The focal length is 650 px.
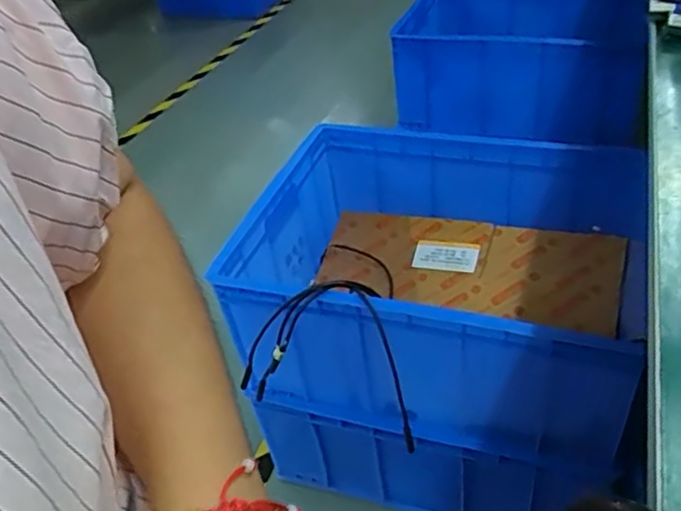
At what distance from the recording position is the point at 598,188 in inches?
37.20

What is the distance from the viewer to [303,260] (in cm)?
104.0

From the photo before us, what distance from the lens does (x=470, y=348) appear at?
0.750 meters

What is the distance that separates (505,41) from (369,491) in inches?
35.42

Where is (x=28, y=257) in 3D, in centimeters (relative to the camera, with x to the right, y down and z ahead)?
(-10.5, 0.1, 22.4)

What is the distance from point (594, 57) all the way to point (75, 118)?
1183 millimetres

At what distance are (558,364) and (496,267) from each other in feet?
0.908

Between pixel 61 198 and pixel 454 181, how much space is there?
0.848 meters

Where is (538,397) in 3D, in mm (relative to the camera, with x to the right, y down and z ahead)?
(234, 167, 758)

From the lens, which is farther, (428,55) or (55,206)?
(428,55)

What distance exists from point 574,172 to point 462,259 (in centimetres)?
21.0

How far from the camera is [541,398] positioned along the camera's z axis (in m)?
0.758

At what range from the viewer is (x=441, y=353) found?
2.534 ft

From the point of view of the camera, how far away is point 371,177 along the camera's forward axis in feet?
3.638

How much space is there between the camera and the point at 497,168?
1.016 meters

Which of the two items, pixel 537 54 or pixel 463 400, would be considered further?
pixel 537 54

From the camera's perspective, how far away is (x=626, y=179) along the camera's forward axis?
91.4 cm

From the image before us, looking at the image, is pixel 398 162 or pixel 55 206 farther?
pixel 398 162

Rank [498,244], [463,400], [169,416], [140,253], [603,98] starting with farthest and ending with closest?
[603,98], [498,244], [463,400], [140,253], [169,416]

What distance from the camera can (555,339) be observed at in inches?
27.00

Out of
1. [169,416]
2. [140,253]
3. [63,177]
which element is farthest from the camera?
[140,253]

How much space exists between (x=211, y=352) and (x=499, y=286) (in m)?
0.679

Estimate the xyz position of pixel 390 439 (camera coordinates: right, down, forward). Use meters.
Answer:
(0.070, 0.252, 0.890)
